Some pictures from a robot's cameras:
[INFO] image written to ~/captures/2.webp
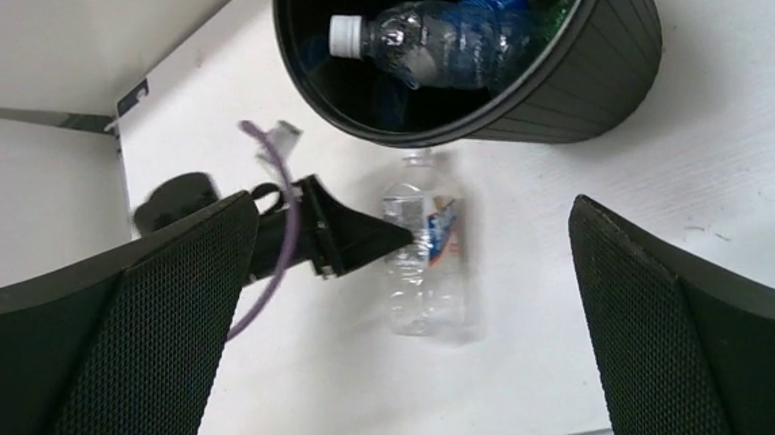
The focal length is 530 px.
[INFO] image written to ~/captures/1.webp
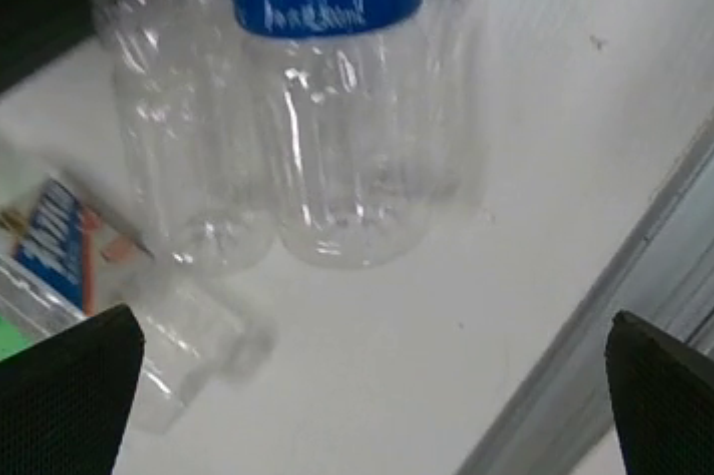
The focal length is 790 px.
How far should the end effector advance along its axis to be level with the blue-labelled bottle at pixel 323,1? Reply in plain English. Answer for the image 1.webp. Depth-wise, along the approach, the blue-labelled bottle at pixel 323,1 lies in front of the fingers by 13.6 cm.
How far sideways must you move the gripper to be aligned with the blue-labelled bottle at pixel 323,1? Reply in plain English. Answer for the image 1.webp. The horizontal offset in the image from the tool tip to the blue-labelled bottle at pixel 323,1 is 2.0 cm left.
